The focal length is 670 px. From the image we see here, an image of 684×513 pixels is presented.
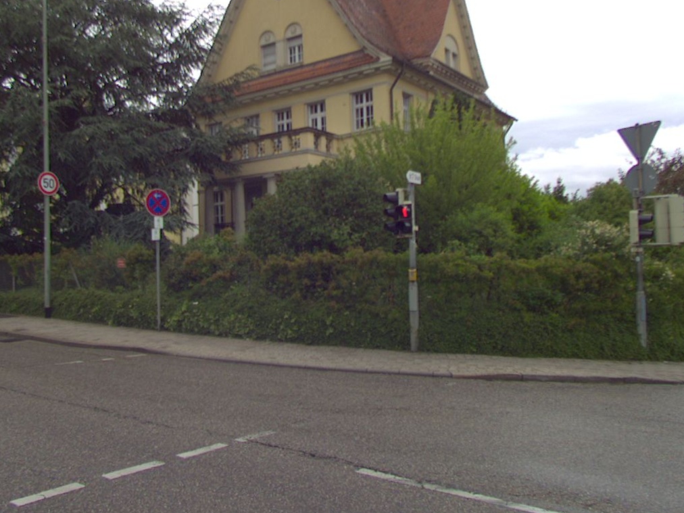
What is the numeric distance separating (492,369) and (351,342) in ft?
9.62

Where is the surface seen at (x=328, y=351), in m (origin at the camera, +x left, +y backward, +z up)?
(0.27, -12.47, -1.69)

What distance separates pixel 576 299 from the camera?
13.1 meters

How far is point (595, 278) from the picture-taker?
42.5 ft

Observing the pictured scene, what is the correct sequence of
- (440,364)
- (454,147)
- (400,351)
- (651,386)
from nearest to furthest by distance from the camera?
(651,386) < (440,364) < (400,351) < (454,147)

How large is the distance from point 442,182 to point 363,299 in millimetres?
5405

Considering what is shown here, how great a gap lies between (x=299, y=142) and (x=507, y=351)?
18.7 metres

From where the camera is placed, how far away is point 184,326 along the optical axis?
14159mm

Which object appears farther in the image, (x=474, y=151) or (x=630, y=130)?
(x=474, y=151)

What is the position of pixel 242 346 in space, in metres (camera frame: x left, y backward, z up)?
(1.91, -12.81, -1.68)

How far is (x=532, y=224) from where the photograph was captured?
22.4m

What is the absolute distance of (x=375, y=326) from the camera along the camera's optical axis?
12.7 m

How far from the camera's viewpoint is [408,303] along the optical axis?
501 inches

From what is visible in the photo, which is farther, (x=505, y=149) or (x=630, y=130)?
(x=505, y=149)

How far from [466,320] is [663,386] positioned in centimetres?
332

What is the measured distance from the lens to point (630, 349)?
13056 mm

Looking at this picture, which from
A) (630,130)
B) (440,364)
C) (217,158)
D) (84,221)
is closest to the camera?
(440,364)

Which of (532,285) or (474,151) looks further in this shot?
(474,151)

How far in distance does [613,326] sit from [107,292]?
35.7 ft

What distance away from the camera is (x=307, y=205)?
14.6 metres

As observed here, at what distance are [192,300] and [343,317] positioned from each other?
11.8 feet

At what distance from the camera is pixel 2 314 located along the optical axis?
18.2 metres

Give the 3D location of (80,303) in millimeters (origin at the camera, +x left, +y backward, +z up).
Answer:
(6428, -15930, -1135)
